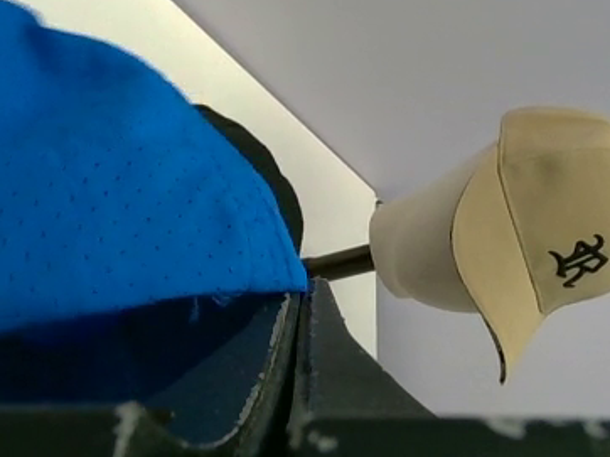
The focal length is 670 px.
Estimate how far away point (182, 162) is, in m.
0.166
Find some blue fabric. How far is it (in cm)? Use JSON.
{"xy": [17, 177], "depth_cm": 16.0}
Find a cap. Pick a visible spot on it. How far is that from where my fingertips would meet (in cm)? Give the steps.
Where the fingertips would meet: pixel (307, 288), depth ≈ 14.9 cm
Cap: pixel (541, 225), depth ≈ 51.6 cm
Forward = object depth - fingertip depth = 51.6 - 14.9 = 36.7 cm
Right of the fingertips ≈ 17.0 cm
Down from the fingertips ≈ -0.7 cm
Total distance = √(forward² + right² + down²) = √(36.7² + 17.0² + (-0.7)²) = 40.5 cm
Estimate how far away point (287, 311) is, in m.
0.119
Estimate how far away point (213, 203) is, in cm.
16.4
